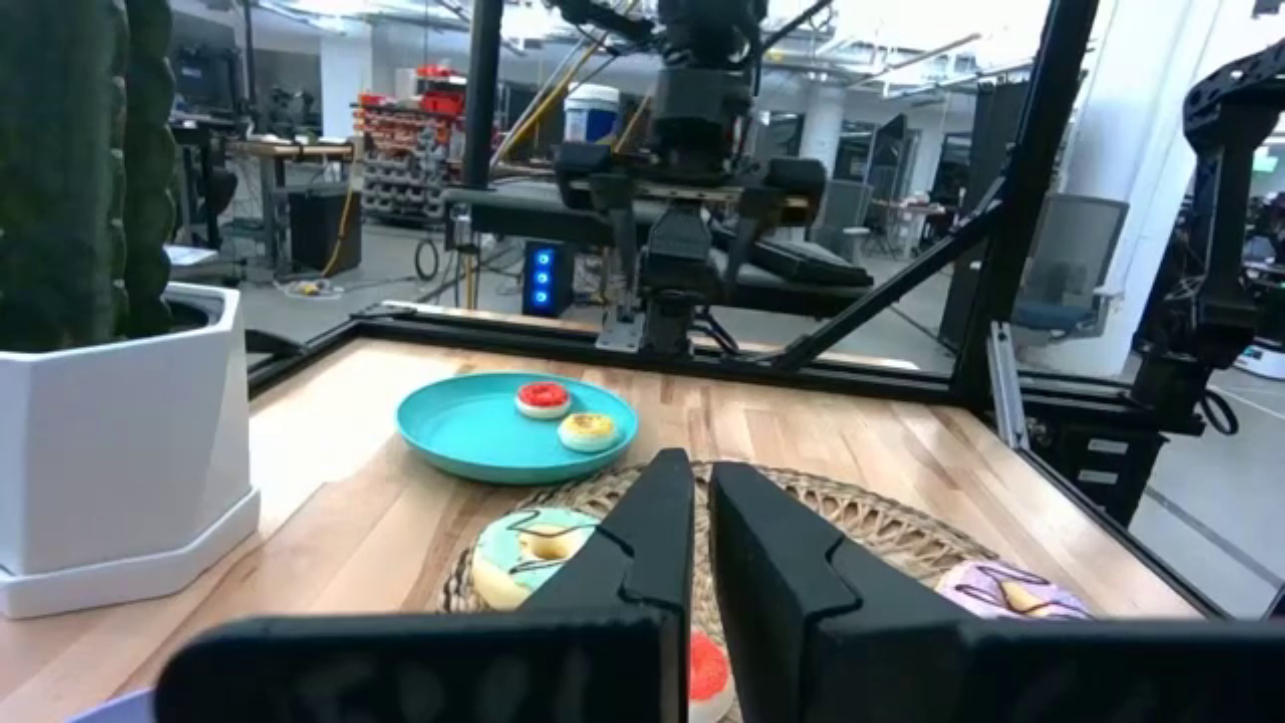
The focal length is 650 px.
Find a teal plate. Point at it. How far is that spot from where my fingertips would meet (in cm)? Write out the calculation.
Where the fingertips would meet: pixel (708, 480), depth ≈ 11.0 cm
Teal plate: pixel (462, 422), depth ≈ 46.6 cm
Forward = object depth - fingertip depth = 46.6 - 11.0 = 35.6 cm
Right of the fingertips ≈ -14.3 cm
Down from the fingertips ≈ 2.1 cm
Total distance = sqrt(forward^2 + right^2 + down^2) = sqrt(35.6^2 + (-14.3)^2 + 2.1^2) = 38.4 cm
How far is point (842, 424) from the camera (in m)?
0.544
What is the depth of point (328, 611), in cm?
28.3
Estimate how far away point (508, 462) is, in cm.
41.5
